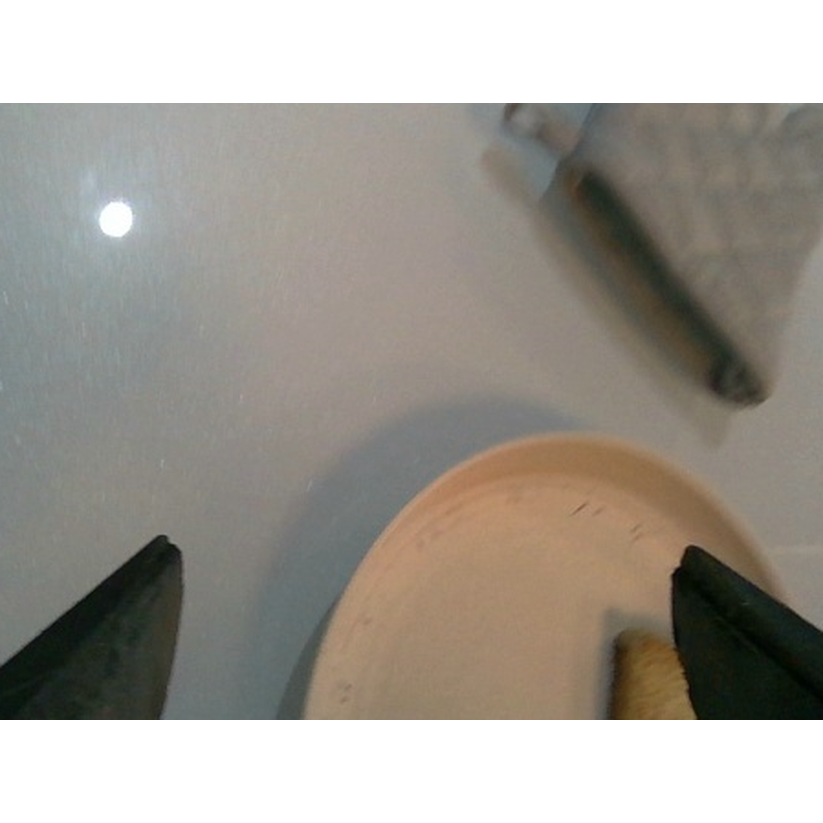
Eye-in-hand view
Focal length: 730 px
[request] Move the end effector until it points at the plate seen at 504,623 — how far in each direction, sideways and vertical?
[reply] 0.045 m right, 0.131 m down
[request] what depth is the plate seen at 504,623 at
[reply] approximately 0.266 m
